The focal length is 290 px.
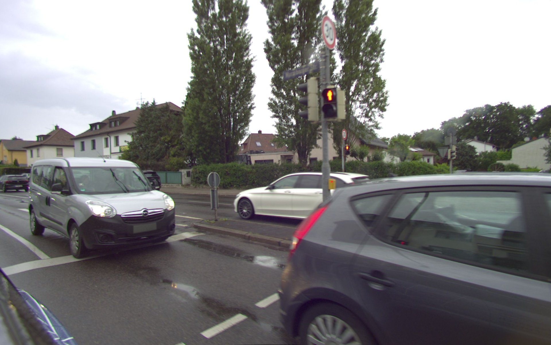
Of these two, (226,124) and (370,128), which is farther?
(226,124)

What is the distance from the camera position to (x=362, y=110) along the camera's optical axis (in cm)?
1835

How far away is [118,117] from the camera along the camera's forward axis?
4653cm

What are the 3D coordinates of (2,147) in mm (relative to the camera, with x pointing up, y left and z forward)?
(5868, 66322, 70543)

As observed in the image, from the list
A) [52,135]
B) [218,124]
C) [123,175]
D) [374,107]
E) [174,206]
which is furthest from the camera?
[52,135]

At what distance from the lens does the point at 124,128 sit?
3874cm

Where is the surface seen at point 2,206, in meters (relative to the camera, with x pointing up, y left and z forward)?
(-1.74, 13.77, 14.64)

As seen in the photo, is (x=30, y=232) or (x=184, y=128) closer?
(x=30, y=232)

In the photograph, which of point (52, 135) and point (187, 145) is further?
point (52, 135)

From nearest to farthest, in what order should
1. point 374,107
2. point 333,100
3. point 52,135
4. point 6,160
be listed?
point 333,100 < point 374,107 < point 52,135 < point 6,160

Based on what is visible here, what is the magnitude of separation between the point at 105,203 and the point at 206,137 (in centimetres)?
1675

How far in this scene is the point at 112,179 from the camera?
6.70 m

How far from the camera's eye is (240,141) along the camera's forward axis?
71.1 ft

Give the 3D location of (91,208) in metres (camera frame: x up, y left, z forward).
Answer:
(-0.63, 3.18, 5.05)

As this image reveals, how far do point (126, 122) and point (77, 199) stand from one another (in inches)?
1611

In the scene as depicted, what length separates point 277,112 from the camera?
63.8ft

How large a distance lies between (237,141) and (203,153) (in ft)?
9.16

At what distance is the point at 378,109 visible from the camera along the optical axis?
19.0m

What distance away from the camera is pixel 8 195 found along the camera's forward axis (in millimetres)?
23241

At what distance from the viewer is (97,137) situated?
136ft

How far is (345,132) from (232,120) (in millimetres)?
8884

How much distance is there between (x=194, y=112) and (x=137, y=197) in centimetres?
1612

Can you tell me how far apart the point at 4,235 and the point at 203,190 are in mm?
14398
